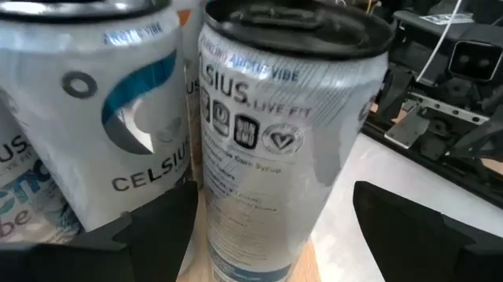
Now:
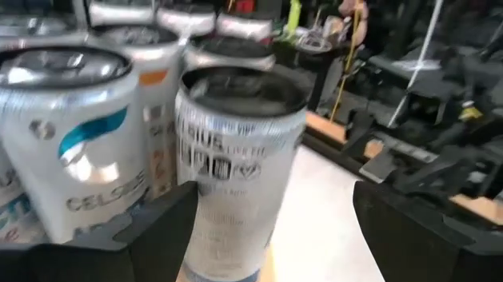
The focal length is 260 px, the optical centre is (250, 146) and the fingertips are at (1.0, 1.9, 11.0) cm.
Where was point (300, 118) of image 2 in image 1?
[378, 68]
